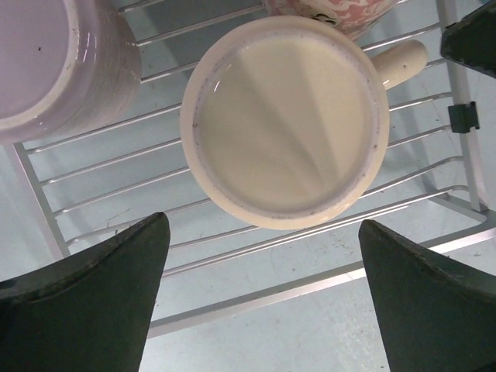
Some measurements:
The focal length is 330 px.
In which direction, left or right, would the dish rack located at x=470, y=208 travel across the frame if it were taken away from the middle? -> right
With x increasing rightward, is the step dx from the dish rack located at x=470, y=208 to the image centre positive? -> no
